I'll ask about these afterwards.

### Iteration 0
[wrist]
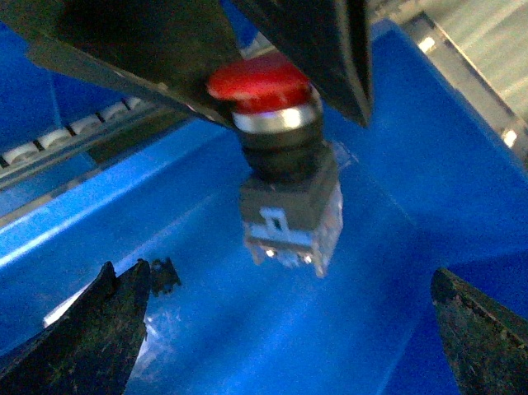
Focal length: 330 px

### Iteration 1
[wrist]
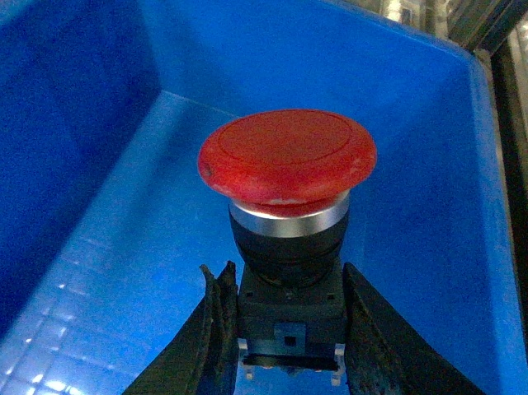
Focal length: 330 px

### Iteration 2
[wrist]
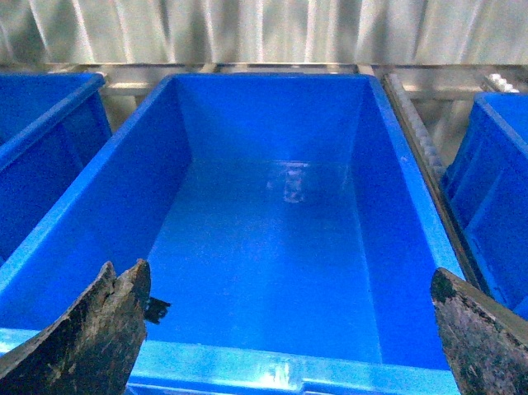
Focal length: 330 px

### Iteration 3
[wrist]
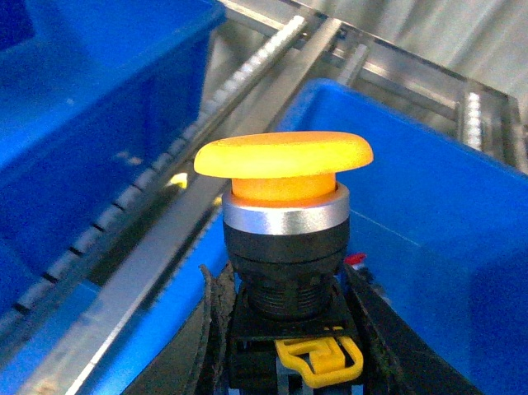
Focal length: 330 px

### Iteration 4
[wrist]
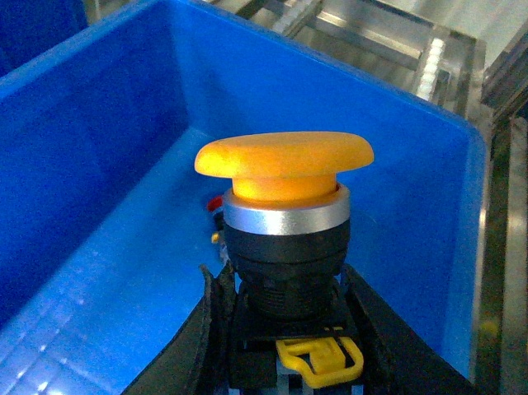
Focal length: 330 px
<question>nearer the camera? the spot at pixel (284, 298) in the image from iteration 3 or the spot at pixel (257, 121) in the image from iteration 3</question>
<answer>The spot at pixel (284, 298) in the image from iteration 3</answer>
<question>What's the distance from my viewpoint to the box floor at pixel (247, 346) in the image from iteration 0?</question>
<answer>Approx. 33.8 cm</answer>
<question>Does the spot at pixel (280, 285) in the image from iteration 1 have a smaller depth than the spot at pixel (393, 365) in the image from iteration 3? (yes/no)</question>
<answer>No</answer>
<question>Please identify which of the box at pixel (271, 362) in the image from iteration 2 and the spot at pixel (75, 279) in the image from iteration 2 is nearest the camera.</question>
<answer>The box at pixel (271, 362) in the image from iteration 2</answer>
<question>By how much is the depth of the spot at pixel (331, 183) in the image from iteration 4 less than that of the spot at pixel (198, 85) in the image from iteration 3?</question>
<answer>37.8 cm</answer>
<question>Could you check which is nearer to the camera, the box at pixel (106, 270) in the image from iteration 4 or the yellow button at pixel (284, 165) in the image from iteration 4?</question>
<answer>The yellow button</answer>
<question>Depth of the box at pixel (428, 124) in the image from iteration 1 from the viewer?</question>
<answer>Approx. 29.9 cm</answer>
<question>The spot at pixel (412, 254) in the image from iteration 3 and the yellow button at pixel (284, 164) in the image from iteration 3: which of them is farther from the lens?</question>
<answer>The spot at pixel (412, 254) in the image from iteration 3</answer>
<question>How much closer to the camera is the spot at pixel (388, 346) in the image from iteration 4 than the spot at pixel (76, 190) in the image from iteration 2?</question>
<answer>26.2 cm</answer>
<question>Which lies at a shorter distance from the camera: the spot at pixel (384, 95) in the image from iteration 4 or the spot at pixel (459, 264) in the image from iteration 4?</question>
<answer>The spot at pixel (459, 264) in the image from iteration 4</answer>
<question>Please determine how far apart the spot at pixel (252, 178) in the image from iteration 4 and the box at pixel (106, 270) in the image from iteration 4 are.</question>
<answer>Approx. 30.6 cm</answer>
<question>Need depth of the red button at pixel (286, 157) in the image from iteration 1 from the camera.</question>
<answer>Approx. 6.9 cm</answer>
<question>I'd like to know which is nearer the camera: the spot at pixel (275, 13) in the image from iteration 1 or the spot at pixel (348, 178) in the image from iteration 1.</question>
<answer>The spot at pixel (348, 178) in the image from iteration 1</answer>
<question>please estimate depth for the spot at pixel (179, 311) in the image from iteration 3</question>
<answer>Approx. 19.8 cm</answer>
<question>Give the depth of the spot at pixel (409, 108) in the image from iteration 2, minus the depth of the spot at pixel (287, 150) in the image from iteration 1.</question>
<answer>58.9 cm</answer>
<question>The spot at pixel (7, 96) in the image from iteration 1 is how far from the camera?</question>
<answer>Approx. 20.8 cm</answer>
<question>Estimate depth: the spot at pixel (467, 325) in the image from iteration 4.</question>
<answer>Approx. 19.3 cm</answer>
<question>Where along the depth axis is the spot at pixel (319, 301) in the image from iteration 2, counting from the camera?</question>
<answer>Approx. 41.9 cm</answer>
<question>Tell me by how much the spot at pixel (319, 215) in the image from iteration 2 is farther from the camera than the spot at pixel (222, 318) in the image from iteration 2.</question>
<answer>Approx. 14.5 cm</answer>
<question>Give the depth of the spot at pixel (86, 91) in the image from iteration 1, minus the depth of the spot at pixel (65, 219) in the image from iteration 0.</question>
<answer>11.7 cm</answer>
